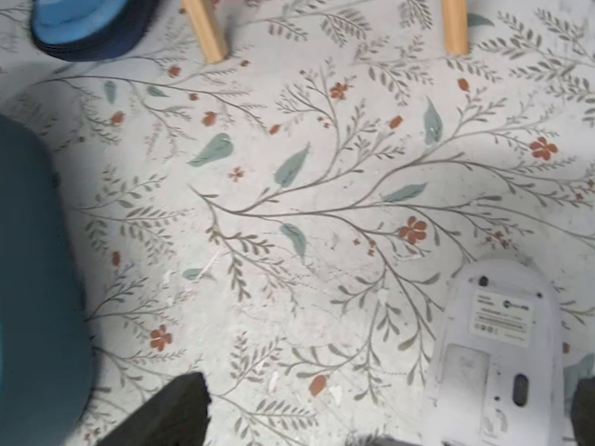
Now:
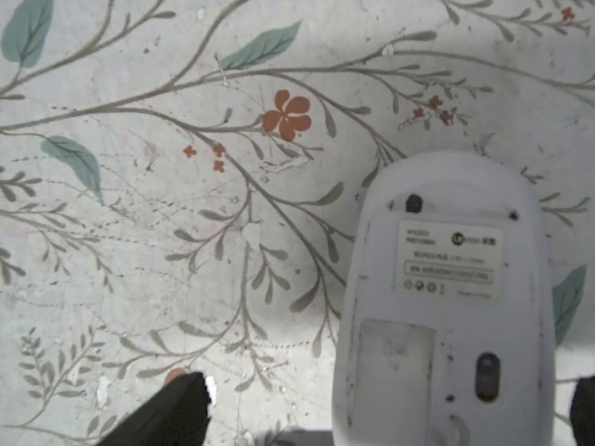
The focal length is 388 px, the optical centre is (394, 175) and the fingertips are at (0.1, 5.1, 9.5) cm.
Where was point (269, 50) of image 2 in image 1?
[408, 195]
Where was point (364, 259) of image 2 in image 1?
[452, 308]
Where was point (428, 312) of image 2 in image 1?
[487, 344]
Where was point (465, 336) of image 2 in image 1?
[508, 361]
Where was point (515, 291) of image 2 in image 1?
[539, 338]
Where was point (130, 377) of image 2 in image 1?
[292, 375]
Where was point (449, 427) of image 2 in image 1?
[495, 417]
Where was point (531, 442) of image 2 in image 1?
[546, 437]
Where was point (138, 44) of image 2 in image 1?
[342, 183]
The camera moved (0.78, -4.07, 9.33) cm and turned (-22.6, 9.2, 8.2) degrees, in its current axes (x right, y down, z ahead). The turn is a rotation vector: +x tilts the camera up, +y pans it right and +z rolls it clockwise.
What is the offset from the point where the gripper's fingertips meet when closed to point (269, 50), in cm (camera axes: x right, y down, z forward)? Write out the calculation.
In image 1: (408, 195)
Lens distortion: small
Without the rotation = (408, 195) rotated by (22.6, -9.2, -8.2) degrees = (335, 39)
Disparity in x = 335 - 269 = 66 px
Pixels from centre = 335 - 394 = -59 px
Depth = (focal length * move right - pixels from centre * move ahead) / disparity = (388 * 0.78 - (-59) * 9.33) / 66 = (302.64 - (-550.47)) / 66 = 853.11 / 66 = 12.9 cm
Right of the camera: about -4.1 cm
Down from the camera: about -3.9 cm
Offset = (right, down, depth) - fingertips = (-4.1, -3.9, 12.9) - (0.1, 5.1, 9.5) = (-4.2, -9.0, 3.4) cm
If I closed now, would that point be between the fingertips? no
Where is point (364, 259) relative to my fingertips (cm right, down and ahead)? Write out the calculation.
In image 1: (452, 308)
Lens distortion: small
Without the rotation = (452, 308) rotated by (22.6, -9.2, -8.2) degrees = (394, 145)
Disparity in y = 145 - 259 = -114 px
Pixels from centre = 145 - 175 = -30 px
Depth = (focal length * move down - pixels from centre * move ahead) / disparity = (388 * (-4.07) - (-30) * 9.33) / (-114) = (-1579.16 - (-279.9)) / (-114) = -1299.26 / (-114) = 11.4 cm
Right of the camera: about -0.9 cm
Down from the camera: about 2.3 cm
Offset = (right, down, depth) - fingertips = (-0.9, 2.3, 11.4) - (0.1, 5.1, 9.5) = (-1.0, -2.8, 1.9) cm
If I closed now, would that point be between the fingertips? no
